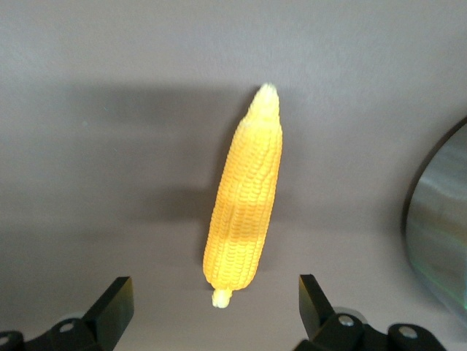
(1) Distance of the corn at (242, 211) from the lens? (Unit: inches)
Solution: 8.6in
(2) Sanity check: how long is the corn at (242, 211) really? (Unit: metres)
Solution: 0.201m
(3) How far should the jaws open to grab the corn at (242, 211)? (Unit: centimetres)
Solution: 4.6cm
